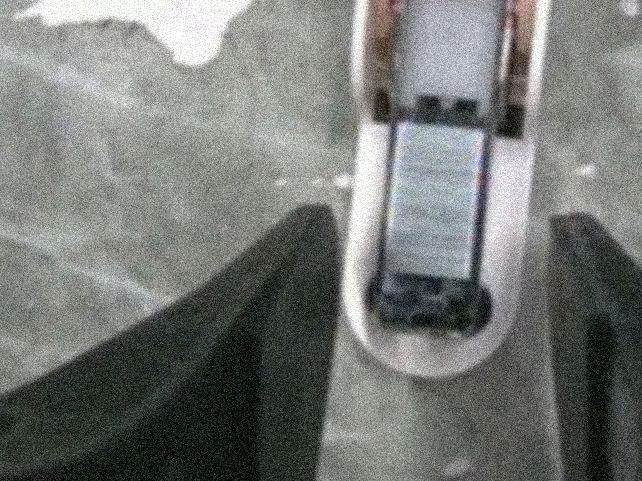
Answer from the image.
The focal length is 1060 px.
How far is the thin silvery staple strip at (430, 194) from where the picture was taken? ~154 mm
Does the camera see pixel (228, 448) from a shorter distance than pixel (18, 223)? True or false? True
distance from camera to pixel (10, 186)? ~186 mm
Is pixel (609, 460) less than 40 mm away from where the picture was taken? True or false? False
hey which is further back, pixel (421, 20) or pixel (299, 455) Pixel (421, 20)
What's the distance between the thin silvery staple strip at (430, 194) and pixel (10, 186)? ~74 mm
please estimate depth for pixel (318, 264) ~140 mm
